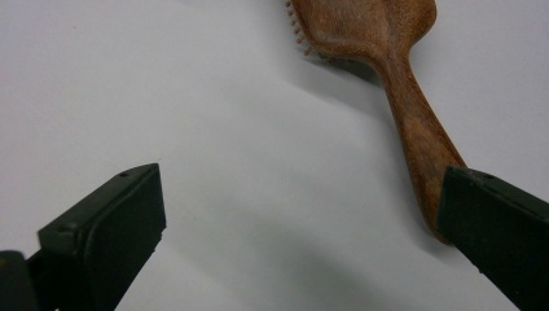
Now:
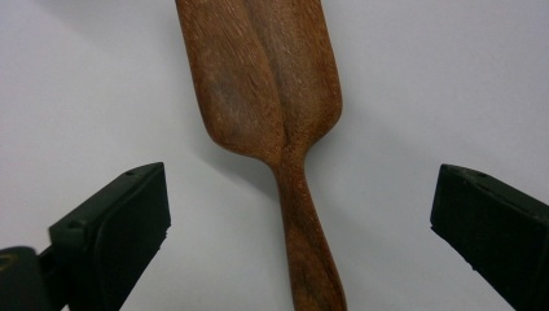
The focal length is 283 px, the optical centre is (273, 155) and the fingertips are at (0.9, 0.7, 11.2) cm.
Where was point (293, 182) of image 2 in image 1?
[402, 71]
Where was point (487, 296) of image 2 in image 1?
out of view
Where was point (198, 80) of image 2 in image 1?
out of view
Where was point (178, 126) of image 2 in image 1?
[267, 59]
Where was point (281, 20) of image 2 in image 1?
out of view
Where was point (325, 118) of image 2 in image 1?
[425, 14]
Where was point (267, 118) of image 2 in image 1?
[370, 12]
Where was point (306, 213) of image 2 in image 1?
[421, 102]
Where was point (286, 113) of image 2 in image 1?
[388, 7]
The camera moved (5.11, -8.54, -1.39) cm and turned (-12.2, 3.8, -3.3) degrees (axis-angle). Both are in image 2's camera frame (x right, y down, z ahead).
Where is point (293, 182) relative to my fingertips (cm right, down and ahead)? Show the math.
Match in image 1: (402, 71)
Lens distortion: small
With the camera's turn undone = (402, 71) rotated by (12.2, -3.8, 3.3) degrees = (397, 11)
Shift in y = 11 − 182 = -171 px
Pixels from centre = 11 − 155 = -144 px
Depth = (focal length × move down − pixels from centre × move ahead) ÷ shift = (283 × (-8.54) − (-144) × (-1.39)) ÷ (-171) = (-2416.82 − 200.16) ÷ (-171) = -2616.98 ÷ (-171) = 15.3 cm
Right of the camera = (x − centre x) × depth ÷ focal length = (293 − 273) × 15.3 ÷ 283 = 1.1 cm
Down from the camera = (y − centre y) × depth ÷ focal length = (182 − 155) × 15.3 ÷ 283 = 1.5 cm
Offset = (right, down, depth) − fingertips = (1.1, 1.5, 15.3) − (0.9, 0.7, 11.2) = (0.2, 0.8, 4.1) cm
Between the fingers? no
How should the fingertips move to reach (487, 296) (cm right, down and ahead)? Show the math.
Match in image 1: out of view, so can't triangulate
Depth ≈ 17.7 cm
Right of the camera = (x − centre x) × depth ÷ focal length = (487 − 273) × 17.7 ÷ 283 = 13.4 cm
Down from the camera = (y − centre y) × depth ÷ focal length = (296 − 155) × 17.7 ÷ 283 = 8.8 cm
Offset = (right, down, depth) − fingertips = (13.4, 8.8, 17.7) − (0.9, 0.7, 11.2) = (12.5, 8.1, 6.5) cm
Between the fingers? no
